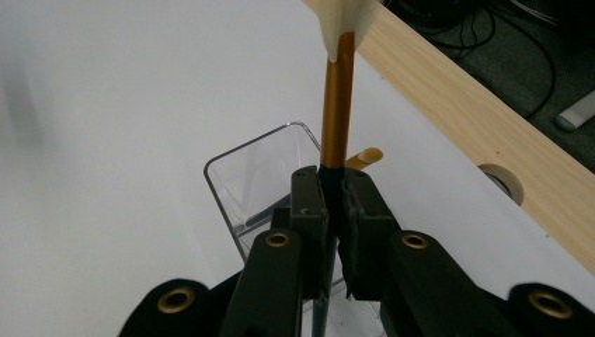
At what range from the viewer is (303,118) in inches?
11.76

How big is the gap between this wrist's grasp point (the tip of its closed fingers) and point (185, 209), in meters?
0.184

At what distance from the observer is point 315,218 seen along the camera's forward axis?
0.077 m

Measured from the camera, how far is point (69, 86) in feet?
1.098

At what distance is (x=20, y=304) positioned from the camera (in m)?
0.233

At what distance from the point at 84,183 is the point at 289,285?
11.55 inches

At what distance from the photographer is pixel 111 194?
10.68 inches

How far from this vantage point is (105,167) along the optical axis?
0.284 meters

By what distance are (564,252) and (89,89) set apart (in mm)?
470

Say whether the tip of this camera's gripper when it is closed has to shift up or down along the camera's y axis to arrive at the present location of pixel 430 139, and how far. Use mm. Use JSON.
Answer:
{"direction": "up", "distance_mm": 33}

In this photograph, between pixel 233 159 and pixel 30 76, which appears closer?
pixel 233 159

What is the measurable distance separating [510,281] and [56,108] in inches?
17.70

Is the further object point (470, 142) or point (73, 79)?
point (73, 79)

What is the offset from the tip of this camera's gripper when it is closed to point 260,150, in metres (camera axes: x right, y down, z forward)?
(-0.030, -0.017, 0.063)

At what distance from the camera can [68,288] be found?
0.774 ft

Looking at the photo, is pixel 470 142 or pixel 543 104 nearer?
pixel 470 142

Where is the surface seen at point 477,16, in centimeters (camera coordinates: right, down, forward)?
(82.2, -69.3, 137.7)

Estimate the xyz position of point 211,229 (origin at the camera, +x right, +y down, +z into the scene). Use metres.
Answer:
(-0.071, 0.051, 0.252)

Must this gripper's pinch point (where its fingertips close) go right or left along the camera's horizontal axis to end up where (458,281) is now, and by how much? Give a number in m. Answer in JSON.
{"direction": "right", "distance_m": 0.022}

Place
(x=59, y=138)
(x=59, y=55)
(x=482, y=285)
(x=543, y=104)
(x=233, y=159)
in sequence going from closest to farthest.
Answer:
(x=233, y=159), (x=482, y=285), (x=59, y=138), (x=59, y=55), (x=543, y=104)

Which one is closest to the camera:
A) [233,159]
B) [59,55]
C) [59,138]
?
[233,159]

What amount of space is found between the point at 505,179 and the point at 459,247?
0.328 feet

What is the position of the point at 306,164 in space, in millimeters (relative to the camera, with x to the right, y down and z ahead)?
(6, -2, 192)

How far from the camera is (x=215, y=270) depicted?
23.7 centimetres

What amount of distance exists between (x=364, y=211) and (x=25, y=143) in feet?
1.204

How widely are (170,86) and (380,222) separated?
0.314 m

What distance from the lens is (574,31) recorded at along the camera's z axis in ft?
4.181
